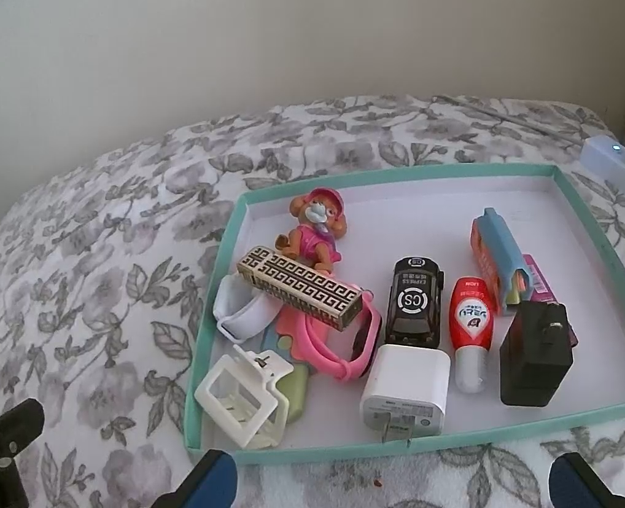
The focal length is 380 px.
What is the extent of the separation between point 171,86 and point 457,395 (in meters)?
0.677

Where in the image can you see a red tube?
(471,319)

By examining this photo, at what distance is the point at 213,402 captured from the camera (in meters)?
0.197

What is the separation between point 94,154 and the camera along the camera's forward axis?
0.733m

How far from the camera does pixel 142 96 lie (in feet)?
2.086

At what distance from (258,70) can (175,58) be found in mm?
161

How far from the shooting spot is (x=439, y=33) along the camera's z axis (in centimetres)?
48.0

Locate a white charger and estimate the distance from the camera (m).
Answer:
[406, 395], 0.163 m

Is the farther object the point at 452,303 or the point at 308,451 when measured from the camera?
the point at 452,303

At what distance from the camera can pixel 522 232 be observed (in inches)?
10.81

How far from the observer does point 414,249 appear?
283 millimetres

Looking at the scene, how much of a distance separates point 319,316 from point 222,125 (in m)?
0.478

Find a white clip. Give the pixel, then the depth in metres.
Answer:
[245,402], 0.200 metres

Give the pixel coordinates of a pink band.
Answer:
(331,349)

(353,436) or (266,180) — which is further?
(266,180)

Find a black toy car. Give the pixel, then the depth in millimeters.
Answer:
(414, 303), 212 millimeters

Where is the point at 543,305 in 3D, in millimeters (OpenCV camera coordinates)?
(117, 22, 165)

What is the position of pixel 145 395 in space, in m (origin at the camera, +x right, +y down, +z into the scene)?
(-0.131, 0.096, 0.252)

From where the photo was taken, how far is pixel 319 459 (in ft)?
0.585

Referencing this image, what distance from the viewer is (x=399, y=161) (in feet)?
1.250

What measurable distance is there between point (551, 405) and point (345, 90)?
1.770 feet

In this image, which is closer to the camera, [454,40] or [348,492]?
[348,492]

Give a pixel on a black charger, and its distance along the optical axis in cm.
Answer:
[537, 355], 15.0 cm
